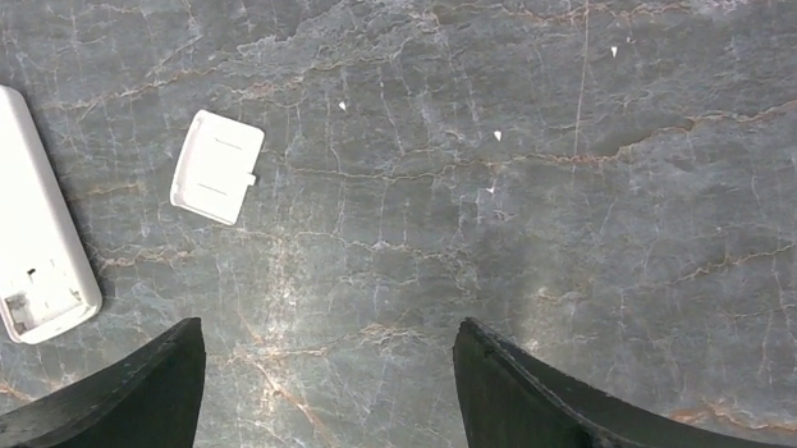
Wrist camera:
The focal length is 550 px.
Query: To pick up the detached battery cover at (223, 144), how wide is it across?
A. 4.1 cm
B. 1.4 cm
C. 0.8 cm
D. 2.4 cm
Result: A
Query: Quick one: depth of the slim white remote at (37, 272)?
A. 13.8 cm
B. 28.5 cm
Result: B
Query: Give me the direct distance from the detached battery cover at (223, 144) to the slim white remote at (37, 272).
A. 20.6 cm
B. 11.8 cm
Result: B
